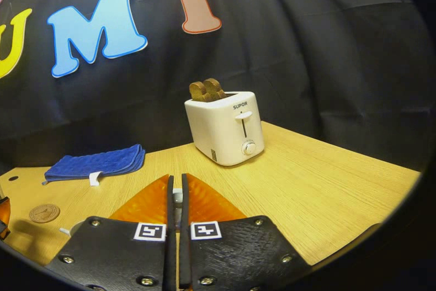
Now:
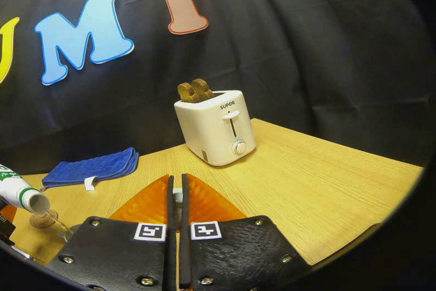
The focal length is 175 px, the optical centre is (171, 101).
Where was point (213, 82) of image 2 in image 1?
[224, 83]
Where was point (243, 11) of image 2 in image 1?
[256, 14]
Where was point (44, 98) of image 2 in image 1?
[53, 90]
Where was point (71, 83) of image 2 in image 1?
[81, 77]
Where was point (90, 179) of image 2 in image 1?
[95, 174]
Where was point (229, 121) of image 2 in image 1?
[241, 121]
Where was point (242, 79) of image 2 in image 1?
[252, 81]
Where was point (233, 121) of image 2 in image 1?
[244, 121]
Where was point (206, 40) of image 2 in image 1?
[218, 40]
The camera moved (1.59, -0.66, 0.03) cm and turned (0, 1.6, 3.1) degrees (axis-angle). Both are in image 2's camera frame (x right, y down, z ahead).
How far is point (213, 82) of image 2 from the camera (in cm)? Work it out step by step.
Match in image 1: (224, 83)
Lens distortion: small
Corrected for the turn = (224, 83) rotated by (0, -1.6, -3.1) degrees = (218, 80)
Shift in x = 218 - 213 = 5 px, too small to triangulate
Depth ≈ 59.6 cm
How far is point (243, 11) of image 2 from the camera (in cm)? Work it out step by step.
Match in image 1: (256, 14)
Lens distortion: too large to triangulate
Depth ≈ 54.9 cm
